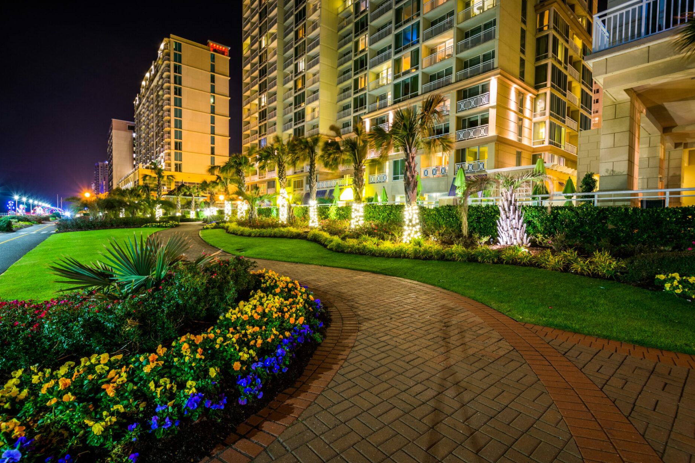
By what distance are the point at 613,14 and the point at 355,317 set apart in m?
12.0

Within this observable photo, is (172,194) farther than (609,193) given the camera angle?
Yes

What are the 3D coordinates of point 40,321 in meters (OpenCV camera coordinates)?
(-3.32, 0.97, 3.36)

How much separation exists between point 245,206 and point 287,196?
23.7ft

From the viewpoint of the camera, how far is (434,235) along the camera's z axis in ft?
43.0

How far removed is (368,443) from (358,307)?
3.47 metres

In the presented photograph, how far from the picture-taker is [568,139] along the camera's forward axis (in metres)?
31.4

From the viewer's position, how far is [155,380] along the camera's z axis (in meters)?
2.71

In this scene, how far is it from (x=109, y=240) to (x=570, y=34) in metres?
41.1

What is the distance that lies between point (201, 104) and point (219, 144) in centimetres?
1009

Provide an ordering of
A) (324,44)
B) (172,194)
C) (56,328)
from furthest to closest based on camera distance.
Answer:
(172,194), (324,44), (56,328)

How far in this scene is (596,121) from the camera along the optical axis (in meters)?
19.9

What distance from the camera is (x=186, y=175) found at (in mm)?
73690

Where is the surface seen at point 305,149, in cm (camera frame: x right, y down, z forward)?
(-327, -634, 2410)

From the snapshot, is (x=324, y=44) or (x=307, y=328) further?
(x=324, y=44)

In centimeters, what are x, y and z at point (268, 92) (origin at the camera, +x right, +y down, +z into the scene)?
(-1301, -2279, 5113)

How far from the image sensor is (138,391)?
266 cm

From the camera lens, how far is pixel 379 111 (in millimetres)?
33894

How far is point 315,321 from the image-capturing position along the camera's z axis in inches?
184

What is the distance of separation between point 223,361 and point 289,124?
160ft

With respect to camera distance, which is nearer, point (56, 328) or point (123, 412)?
point (123, 412)

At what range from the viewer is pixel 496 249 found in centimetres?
1082

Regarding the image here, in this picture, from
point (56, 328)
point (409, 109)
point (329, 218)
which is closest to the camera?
point (56, 328)
